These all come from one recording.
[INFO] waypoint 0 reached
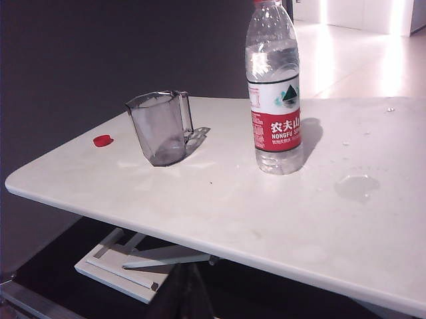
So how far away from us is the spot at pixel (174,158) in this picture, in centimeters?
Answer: 48.0 centimeters
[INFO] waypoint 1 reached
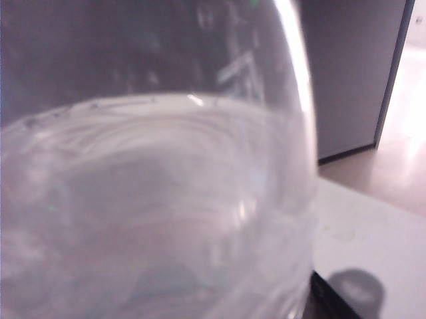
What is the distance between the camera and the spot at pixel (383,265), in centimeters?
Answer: 24.1 centimeters
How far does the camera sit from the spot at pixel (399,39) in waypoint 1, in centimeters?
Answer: 177.7 centimeters
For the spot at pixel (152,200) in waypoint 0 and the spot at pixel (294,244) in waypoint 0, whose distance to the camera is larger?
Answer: the spot at pixel (152,200) in waypoint 0
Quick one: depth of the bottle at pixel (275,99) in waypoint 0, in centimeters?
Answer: 35.3 centimeters
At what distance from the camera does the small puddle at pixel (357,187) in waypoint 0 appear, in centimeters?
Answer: 35.6 centimeters
